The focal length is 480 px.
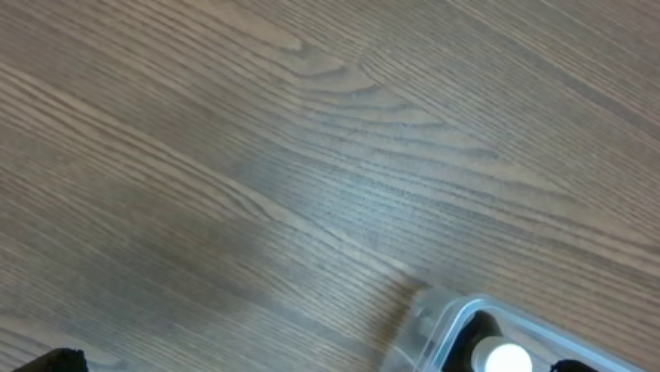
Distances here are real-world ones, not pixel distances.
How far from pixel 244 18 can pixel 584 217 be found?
12.98 inches

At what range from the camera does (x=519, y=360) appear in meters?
0.284

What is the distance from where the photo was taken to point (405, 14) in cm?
39.9

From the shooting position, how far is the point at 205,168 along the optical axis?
14.57 inches

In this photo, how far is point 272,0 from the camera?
382mm

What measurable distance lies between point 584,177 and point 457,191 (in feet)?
0.384

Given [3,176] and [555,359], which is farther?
[555,359]

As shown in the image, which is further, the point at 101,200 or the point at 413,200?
the point at 413,200

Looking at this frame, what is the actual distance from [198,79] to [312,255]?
0.532 ft

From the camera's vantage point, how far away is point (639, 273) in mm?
428

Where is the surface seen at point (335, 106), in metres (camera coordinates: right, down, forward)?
(0.004, -0.063, 0.388)

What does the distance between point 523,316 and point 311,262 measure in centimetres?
18.7

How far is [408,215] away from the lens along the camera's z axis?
395 mm

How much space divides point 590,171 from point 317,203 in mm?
240

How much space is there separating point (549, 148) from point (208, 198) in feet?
0.941

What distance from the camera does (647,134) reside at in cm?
43.3

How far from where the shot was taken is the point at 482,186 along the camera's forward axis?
1.333 feet

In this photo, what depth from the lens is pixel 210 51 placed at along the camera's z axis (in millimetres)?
373

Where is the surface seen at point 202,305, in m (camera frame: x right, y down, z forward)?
(-0.098, 0.093, 0.367)

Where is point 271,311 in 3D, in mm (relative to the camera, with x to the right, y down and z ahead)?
(-46, 99, 375)

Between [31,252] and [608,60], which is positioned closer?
[31,252]
